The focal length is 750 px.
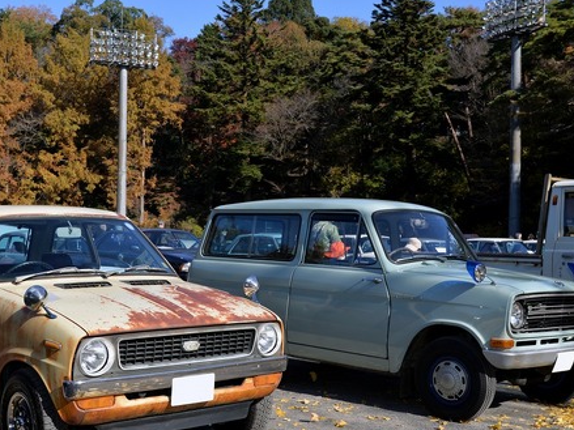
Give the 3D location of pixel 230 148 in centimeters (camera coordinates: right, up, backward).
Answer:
(-376, 445, -5037)

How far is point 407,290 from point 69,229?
117 inches

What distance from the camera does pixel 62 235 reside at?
595 cm

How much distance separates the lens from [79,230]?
600cm

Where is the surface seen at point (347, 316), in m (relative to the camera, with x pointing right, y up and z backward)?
(0.56, -0.96, -7.10)

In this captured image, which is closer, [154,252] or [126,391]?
[126,391]

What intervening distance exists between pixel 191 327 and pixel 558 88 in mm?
31070

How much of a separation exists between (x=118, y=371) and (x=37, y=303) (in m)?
0.68

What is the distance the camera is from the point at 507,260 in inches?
371

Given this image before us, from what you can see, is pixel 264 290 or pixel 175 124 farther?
pixel 175 124

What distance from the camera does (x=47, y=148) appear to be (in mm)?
49042

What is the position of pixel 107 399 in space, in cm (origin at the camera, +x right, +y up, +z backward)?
(-108, -111, -446)

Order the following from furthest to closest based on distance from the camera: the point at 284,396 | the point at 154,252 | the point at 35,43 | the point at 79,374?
the point at 35,43 → the point at 284,396 → the point at 154,252 → the point at 79,374

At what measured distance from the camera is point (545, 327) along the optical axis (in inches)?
259

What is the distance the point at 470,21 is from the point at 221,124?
17.4 metres

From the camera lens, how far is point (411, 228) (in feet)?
24.4

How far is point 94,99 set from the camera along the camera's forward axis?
50.5 m

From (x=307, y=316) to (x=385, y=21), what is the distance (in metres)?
38.8

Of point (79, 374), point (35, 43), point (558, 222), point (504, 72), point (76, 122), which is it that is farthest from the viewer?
point (35, 43)

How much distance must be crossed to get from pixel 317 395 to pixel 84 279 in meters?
3.04

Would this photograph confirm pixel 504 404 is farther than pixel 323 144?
No

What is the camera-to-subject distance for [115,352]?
4541 millimetres

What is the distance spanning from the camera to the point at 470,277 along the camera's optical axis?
6.66 meters
